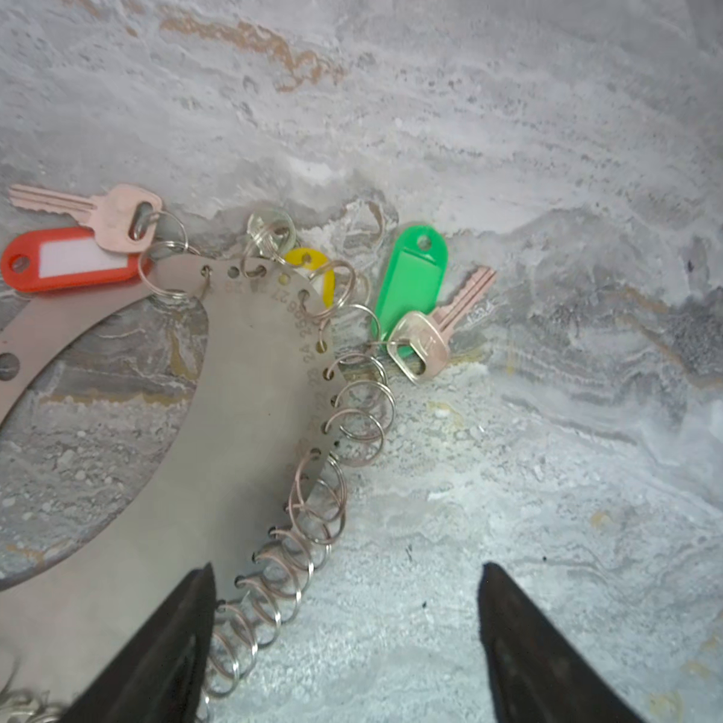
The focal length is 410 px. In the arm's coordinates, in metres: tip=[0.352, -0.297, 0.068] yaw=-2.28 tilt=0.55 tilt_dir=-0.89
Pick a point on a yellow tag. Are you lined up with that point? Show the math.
Yellow tag: at (316, 269)
Where the gripper would land: (324, 514)
Error right in the picture ≈ -0.003 m
Error up in the picture ≈ 0.085 m
Picture right, in the arm's axes = (cos(yaw), sin(yaw)) = (cos(-2.28), sin(-2.28)) = (-0.651, -0.759)
Picture up, in the arm's axes = (-sin(yaw), cos(yaw)) = (0.759, -0.651)
Move = error right · picture right + error up · picture up = -0.003 · (-0.651, -0.759) + 0.085 · (0.759, -0.651) = (0.066, -0.053) m
Target = tip + move = (0.352, -0.297) + (0.066, -0.053) = (0.418, -0.350) m
Length of the move = √(0.066² + (-0.053)²) = 0.085 m
Lined up (within 0.02 m)? 0.085 ≥ 0.02, so no
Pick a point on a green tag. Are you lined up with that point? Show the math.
Green tag: at (417, 288)
Where the gripper would land: (324, 514)
Error right in the picture ≈ 0.036 m
Error up in the picture ≈ 0.080 m
Picture right, in the arm's axes = (cos(yaw), sin(yaw)) = (cos(-2.28), sin(-2.28)) = (-0.651, -0.759)
Picture up, in the arm's axes = (-sin(yaw), cos(yaw)) = (0.759, -0.651)
Move = error right · picture right + error up · picture up = 0.036 · (-0.651, -0.759) + 0.080 · (0.759, -0.651) = (0.037, -0.079) m
Target = tip + move = (0.352, -0.297) + (0.037, -0.079) = (0.389, -0.376) m
Length of the move = √(0.037² + (-0.079)²) = 0.087 m
Lined up (within 0.02 m)? 0.087 ≥ 0.02, so no
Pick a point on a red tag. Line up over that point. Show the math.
Red tag: at (72, 256)
Where the gripper would land: (324, 514)
Error right in the picture ≈ -0.089 m
Error up in the picture ≈ 0.087 m
Picture right, in the arm's axes = (cos(yaw), sin(yaw)) = (cos(-2.28), sin(-2.28)) = (-0.651, -0.759)
Picture up, in the arm's axes = (-sin(yaw), cos(yaw)) = (0.759, -0.651)
Move = error right · picture right + error up · picture up = -0.089 · (-0.651, -0.759) + 0.087 · (0.759, -0.651) = (0.124, 0.011) m
Target = tip + move = (0.352, -0.297) + (0.124, 0.011) = (0.476, -0.286) m
Length of the move = √(0.124² + 0.011²) = 0.124 m
Already lined up (within 0.02 m)? 0.124 ≥ 0.02, so no
